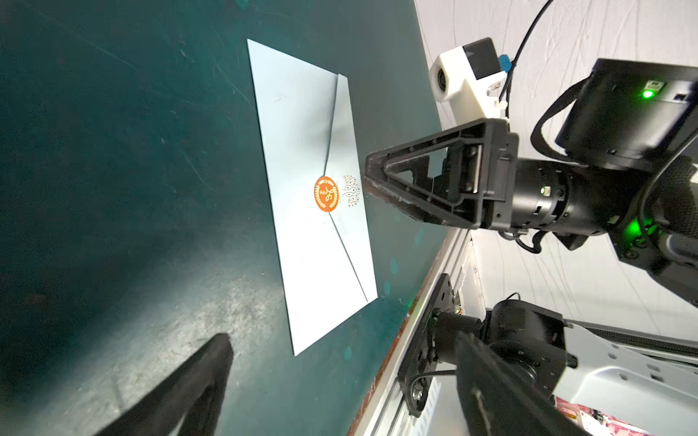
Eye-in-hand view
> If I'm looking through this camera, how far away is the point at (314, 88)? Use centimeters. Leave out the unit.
21.5
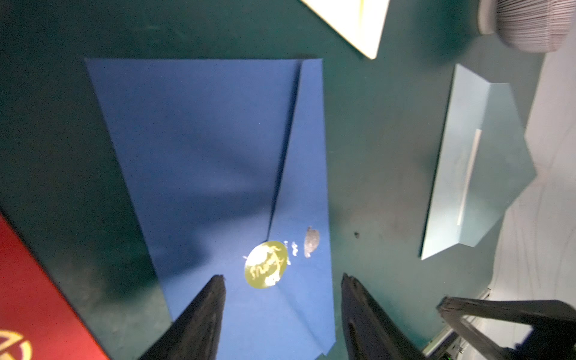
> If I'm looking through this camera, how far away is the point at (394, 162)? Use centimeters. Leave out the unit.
18.7
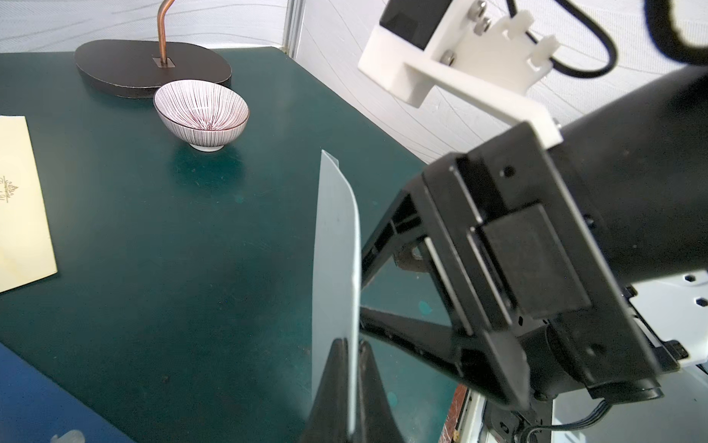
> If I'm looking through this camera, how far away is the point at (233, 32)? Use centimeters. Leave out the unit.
57.0
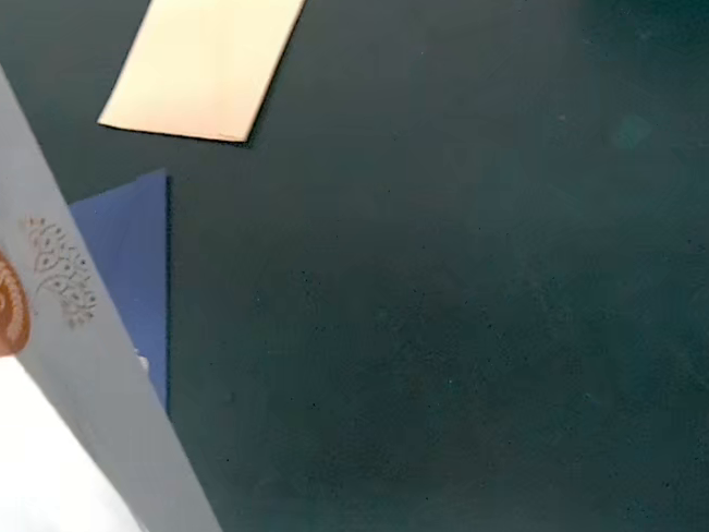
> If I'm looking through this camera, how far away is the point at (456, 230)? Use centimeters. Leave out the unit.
34.9
